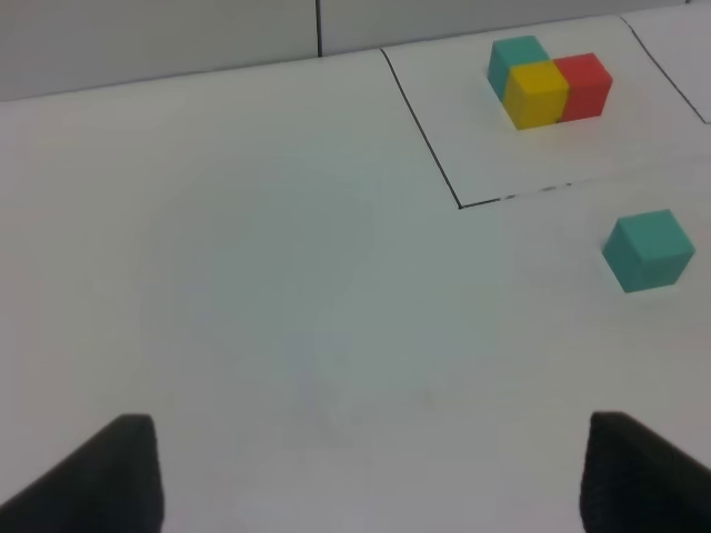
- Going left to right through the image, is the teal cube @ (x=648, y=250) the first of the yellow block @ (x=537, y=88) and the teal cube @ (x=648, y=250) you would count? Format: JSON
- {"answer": "no"}
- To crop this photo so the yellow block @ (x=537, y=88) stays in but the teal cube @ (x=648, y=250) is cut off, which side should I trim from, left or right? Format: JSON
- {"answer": "right"}
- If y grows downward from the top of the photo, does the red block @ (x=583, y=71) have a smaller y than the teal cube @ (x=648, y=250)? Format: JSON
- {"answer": "yes"}
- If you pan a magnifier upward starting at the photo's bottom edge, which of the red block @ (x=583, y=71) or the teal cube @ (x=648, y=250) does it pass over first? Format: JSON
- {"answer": "the teal cube"}
